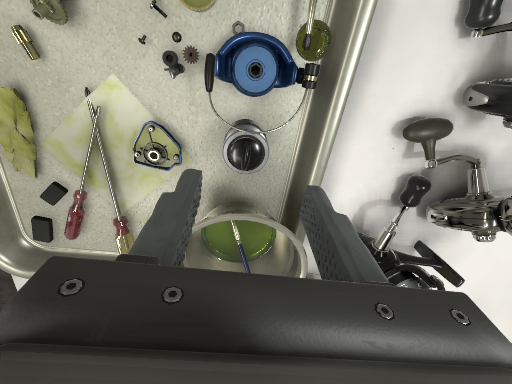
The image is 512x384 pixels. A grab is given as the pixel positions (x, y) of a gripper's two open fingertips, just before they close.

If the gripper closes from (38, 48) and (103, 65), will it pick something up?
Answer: No

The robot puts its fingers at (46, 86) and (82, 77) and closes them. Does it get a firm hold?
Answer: No

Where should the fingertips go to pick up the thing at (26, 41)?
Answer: [[10, 8], [45, 74]]

